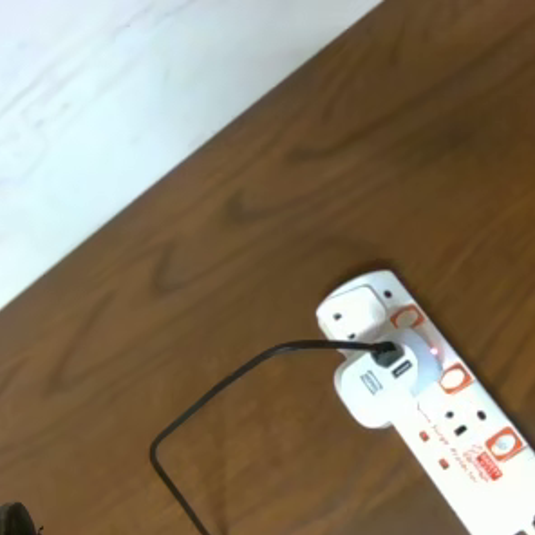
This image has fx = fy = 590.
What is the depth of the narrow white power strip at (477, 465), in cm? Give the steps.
Physical span ≈ 6.7 cm
Edges: (442, 494), (520, 432)
Span in the image = √((520 − 442)² + (494 − 432)²) = 100 px
Depth = focal length × physical span ÷ span in the image = 590 × 6.7 ÷ 100 = 39.5 cm
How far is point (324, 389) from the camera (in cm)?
46.1
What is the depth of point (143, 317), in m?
0.528
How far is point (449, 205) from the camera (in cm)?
47.0
